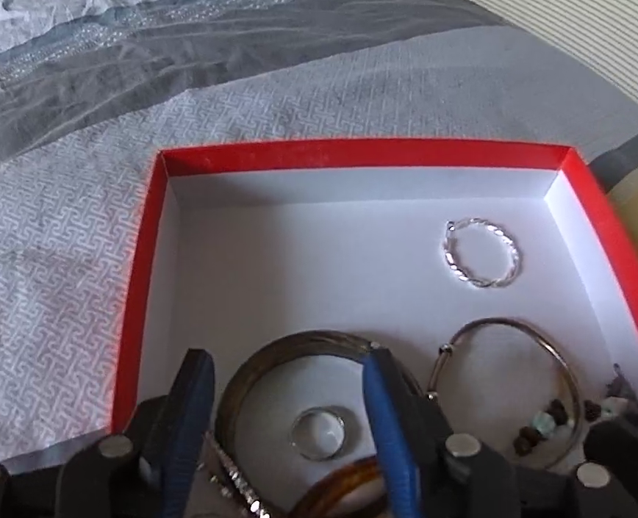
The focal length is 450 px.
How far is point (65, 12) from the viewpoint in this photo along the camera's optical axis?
407mm

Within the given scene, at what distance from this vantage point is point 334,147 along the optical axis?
0.630ft

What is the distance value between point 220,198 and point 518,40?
0.34m

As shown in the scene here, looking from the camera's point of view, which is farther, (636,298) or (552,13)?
(552,13)

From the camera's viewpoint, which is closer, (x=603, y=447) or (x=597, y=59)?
(x=603, y=447)

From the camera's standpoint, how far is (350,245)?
0.20m

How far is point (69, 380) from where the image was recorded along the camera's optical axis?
15.5 centimetres

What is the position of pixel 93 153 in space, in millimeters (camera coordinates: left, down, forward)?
(129, -60, 231)

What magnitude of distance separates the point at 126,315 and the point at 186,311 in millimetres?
40

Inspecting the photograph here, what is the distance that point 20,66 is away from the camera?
319 mm

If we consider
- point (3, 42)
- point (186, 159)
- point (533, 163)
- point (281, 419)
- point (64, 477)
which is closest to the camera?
point (64, 477)

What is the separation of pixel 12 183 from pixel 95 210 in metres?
0.07

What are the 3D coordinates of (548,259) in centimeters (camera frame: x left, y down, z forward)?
(-11.4, 0.1, 20.3)

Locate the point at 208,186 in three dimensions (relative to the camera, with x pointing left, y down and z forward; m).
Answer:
(0.050, -0.033, 0.197)

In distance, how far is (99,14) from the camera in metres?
0.39

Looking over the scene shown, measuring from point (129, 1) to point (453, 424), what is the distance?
1.677 ft

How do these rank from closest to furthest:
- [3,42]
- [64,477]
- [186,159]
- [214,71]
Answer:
1. [64,477]
2. [186,159]
3. [214,71]
4. [3,42]

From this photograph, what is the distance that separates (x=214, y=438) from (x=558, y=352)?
0.14 m

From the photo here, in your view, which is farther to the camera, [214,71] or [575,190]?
[214,71]

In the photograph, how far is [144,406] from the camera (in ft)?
0.29

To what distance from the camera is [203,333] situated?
172 mm

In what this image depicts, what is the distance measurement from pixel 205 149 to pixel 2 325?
12.2cm

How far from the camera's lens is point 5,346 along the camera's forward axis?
0.16 m
